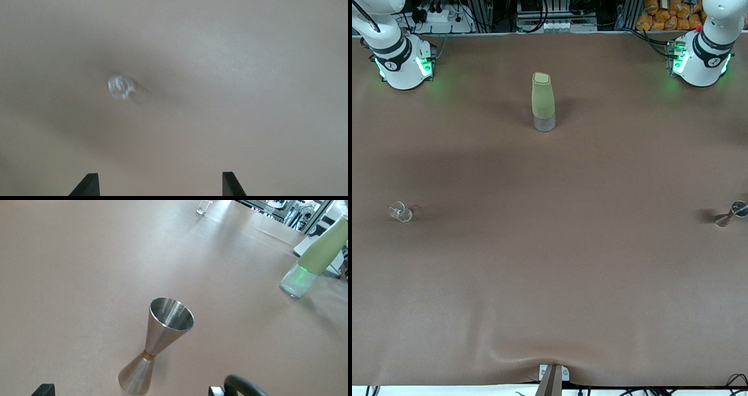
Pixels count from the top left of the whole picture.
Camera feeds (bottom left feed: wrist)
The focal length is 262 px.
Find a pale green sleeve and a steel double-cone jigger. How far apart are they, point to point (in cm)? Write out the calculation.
Pale green sleeve: pixel (317, 258), depth: about 68.7 cm
Steel double-cone jigger: pixel (155, 351), depth: about 28.0 cm
Offset across the image: about 47.2 cm
Depth offset = 68.7 - 28.0 = 40.7 cm
Straight-line distance = sqrt(offset across the image^2 + depth offset^2) = sqrt(47.2^2 + 40.7^2) = 62.3 cm
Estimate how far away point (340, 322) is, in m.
0.731
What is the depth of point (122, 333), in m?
0.380
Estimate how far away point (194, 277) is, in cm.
61.1
